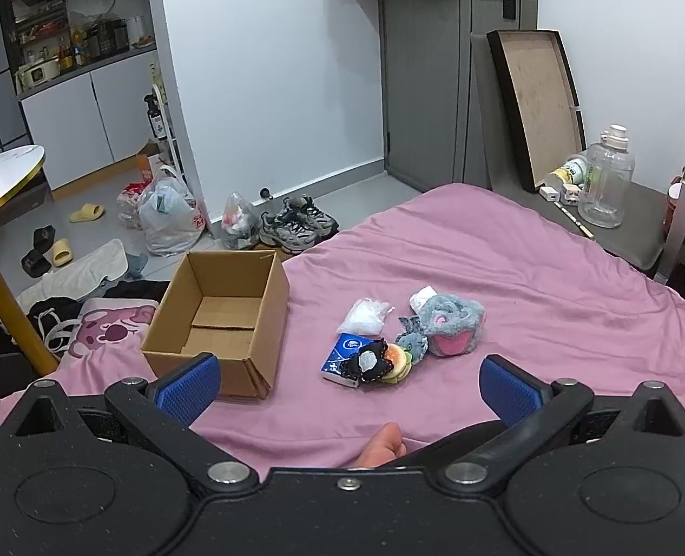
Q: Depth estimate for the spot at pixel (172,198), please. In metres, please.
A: 1.41
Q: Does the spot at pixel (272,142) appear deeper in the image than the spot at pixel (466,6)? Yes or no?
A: yes
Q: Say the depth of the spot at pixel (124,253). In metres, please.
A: 1.54
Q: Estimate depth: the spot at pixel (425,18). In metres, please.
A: 1.30
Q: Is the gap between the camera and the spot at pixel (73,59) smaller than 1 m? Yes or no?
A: no
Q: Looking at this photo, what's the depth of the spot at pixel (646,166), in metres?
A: 0.88
